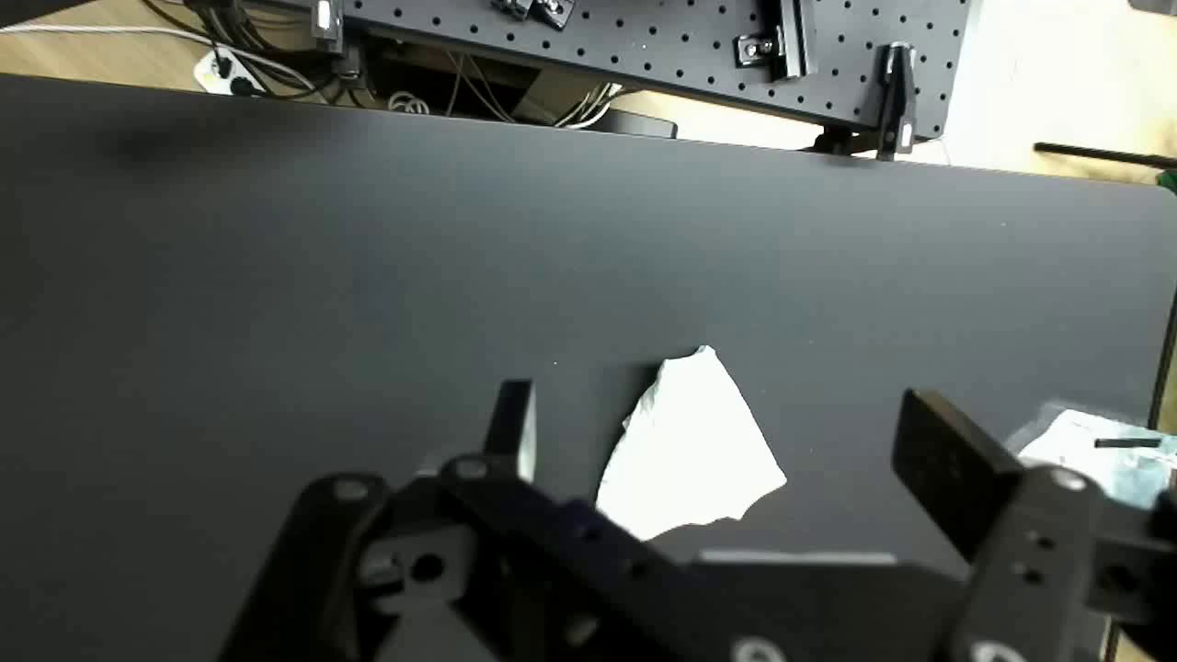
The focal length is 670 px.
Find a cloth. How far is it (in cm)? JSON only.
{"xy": [692, 470], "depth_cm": 66.4}
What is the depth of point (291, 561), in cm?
9.1
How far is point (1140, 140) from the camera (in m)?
1.717
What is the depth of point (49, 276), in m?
0.529
